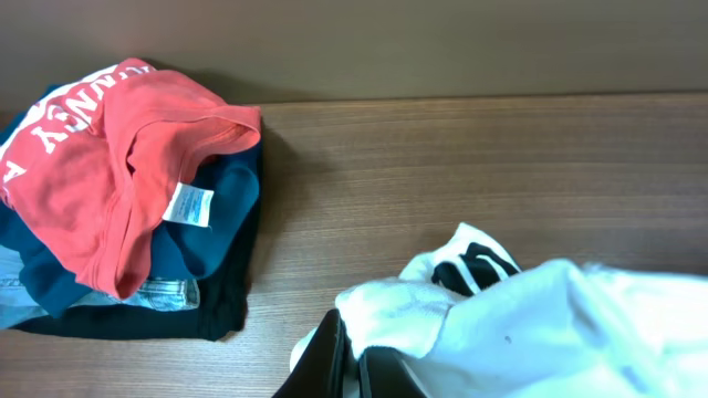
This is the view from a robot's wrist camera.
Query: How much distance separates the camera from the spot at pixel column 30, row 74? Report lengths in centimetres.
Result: The spot at pixel column 30, row 74 sits about 44.0 centimetres away.
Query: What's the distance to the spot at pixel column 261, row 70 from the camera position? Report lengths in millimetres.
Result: Looks like 427 millimetres.
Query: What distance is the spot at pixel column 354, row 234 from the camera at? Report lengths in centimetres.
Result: I'd estimate 41.5 centimetres.
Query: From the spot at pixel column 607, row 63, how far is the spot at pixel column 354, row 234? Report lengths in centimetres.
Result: Roughly 35.1 centimetres.
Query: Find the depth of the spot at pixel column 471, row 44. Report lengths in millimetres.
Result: It's about 384 millimetres away.
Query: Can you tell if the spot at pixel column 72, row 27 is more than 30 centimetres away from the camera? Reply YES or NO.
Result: YES
